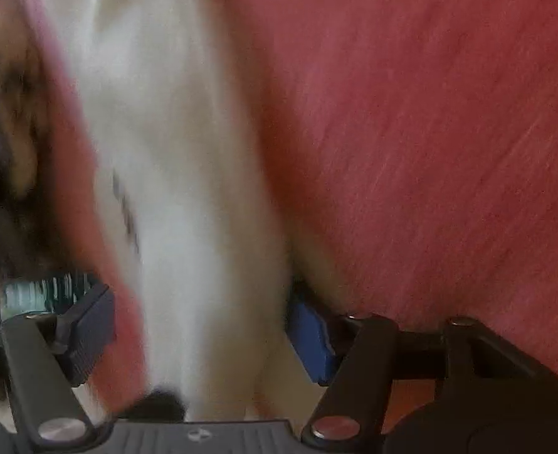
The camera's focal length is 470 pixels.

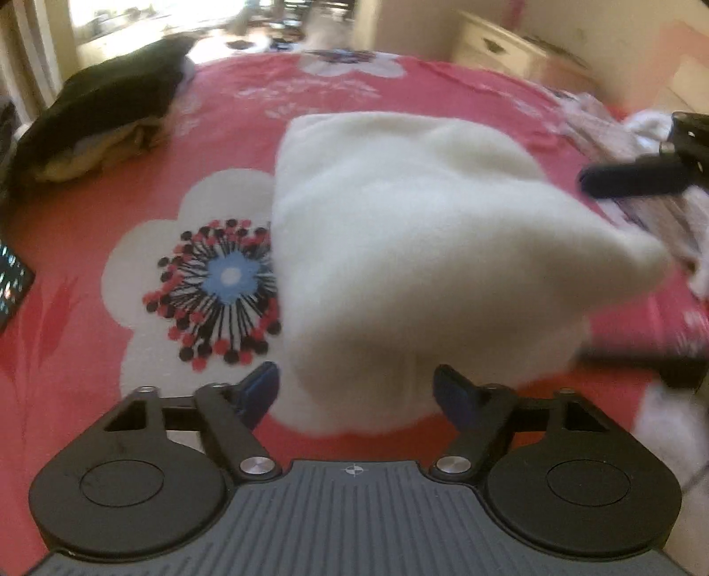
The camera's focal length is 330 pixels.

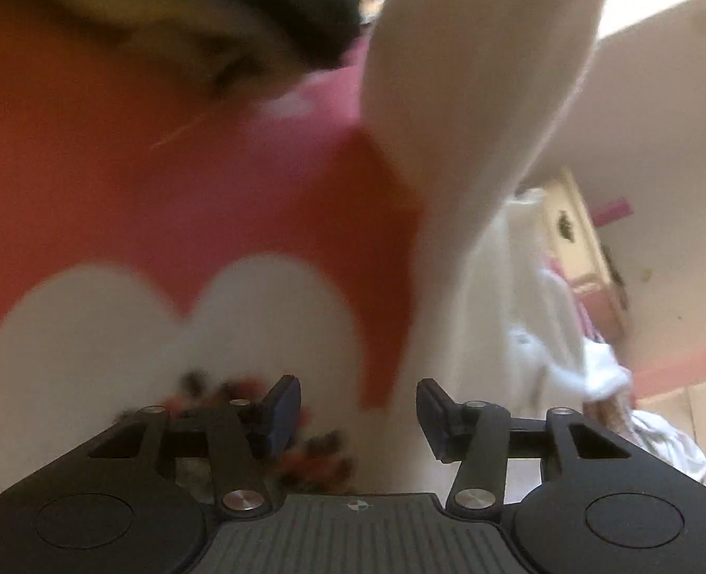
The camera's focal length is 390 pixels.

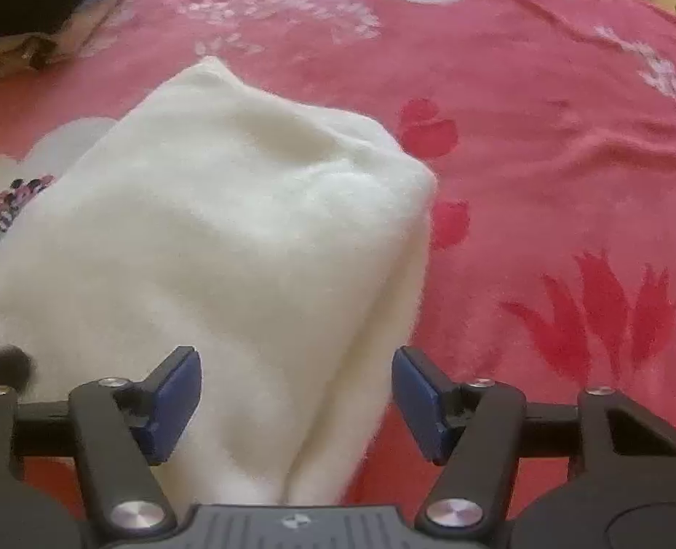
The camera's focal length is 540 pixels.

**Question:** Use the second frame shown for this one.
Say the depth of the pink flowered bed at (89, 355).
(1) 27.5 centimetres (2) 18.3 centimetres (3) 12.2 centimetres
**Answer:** 2

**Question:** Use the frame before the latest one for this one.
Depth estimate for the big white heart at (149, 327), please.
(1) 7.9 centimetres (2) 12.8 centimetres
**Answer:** 2

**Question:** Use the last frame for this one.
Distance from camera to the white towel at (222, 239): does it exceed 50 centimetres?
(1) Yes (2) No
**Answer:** 2

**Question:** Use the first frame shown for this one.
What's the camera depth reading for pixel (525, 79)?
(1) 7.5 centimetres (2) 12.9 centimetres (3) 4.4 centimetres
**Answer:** 1

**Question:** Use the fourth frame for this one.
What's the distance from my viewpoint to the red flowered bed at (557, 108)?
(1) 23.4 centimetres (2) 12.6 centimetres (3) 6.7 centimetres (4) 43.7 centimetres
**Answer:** 4

